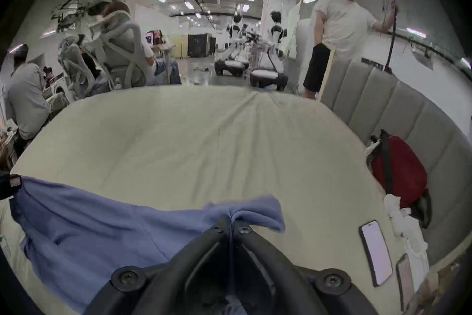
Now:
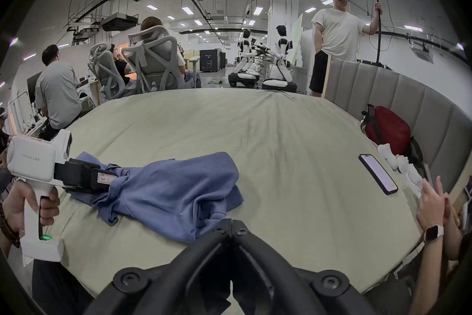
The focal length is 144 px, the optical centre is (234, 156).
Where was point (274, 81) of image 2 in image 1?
[263, 71]
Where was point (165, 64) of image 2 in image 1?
[129, 56]
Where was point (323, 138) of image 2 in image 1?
[316, 196]
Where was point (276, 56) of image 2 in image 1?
[268, 44]
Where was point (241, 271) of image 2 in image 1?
on the gripper
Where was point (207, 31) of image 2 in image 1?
[198, 15]
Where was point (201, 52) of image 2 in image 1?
[189, 36]
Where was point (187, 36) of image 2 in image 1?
[177, 19]
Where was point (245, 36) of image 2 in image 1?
[236, 21]
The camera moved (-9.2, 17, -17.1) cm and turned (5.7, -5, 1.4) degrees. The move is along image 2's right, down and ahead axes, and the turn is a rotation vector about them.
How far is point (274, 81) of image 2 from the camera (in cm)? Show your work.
In image 1: (263, 71)
Lens distortion: too large to triangulate
Estimated depth ≈ 257.6 cm
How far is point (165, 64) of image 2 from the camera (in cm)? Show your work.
In image 1: (129, 56)
Lens distortion: too large to triangulate
Estimated depth ≈ 91.2 cm
